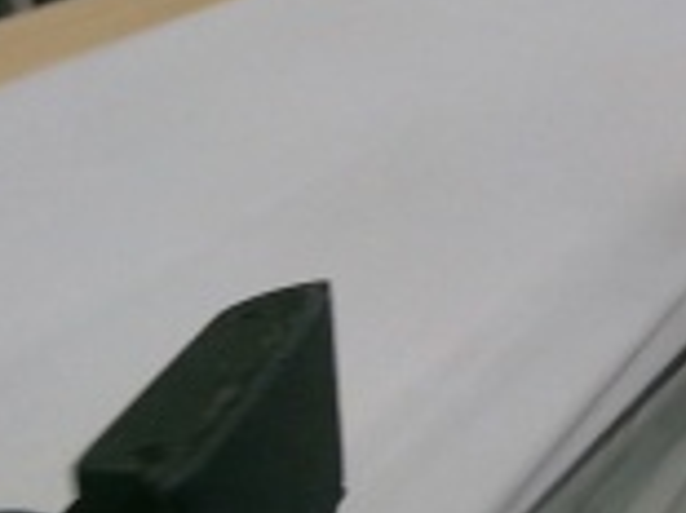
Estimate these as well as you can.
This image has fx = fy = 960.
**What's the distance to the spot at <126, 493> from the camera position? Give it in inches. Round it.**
3

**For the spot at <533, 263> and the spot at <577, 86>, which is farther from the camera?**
spot at <577, 86>

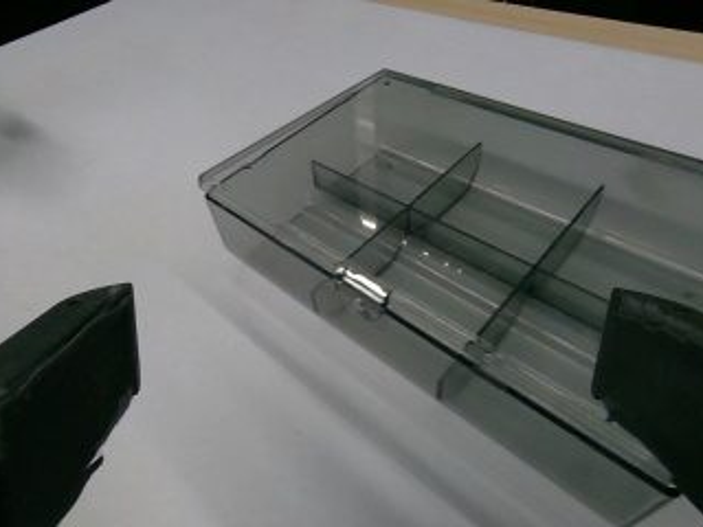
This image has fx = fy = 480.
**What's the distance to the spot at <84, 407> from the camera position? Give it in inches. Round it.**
3

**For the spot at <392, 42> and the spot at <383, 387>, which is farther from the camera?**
spot at <392, 42>

